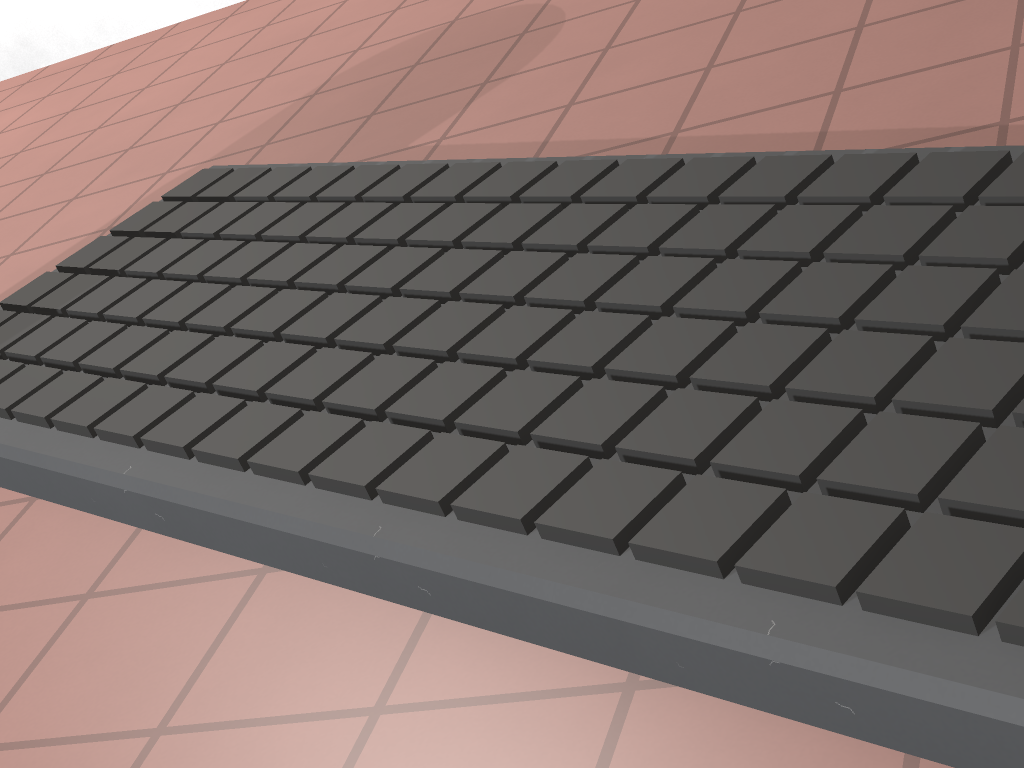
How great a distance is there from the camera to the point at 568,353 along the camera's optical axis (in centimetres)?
28.6

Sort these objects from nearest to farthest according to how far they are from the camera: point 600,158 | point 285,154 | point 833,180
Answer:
point 833,180 < point 600,158 < point 285,154

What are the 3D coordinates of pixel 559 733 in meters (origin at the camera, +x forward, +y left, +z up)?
(0.227, -0.006, -0.047)

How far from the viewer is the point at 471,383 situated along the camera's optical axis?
29.1 cm

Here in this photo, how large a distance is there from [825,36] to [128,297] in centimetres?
18.8

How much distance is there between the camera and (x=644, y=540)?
227 mm

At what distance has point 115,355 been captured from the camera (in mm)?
374

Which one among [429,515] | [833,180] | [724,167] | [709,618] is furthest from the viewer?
[724,167]

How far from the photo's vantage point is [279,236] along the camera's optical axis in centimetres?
40.3

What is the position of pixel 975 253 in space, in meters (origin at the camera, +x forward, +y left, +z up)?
(0.261, -0.072, 0.020)

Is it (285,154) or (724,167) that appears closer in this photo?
(724,167)

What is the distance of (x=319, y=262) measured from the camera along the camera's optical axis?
14.91 inches

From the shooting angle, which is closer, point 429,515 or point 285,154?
point 429,515

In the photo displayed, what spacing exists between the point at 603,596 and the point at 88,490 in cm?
14.7

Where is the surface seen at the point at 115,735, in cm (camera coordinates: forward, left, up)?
(27.0, 6.4, -5.7)

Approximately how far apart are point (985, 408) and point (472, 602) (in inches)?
3.12

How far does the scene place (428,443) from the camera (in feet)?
0.910

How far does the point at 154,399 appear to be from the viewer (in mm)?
342

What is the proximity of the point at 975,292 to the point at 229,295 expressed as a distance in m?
0.185

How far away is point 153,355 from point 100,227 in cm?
18.7

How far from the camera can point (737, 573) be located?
0.218 metres

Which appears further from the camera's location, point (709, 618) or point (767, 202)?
point (767, 202)

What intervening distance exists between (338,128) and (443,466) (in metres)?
0.282
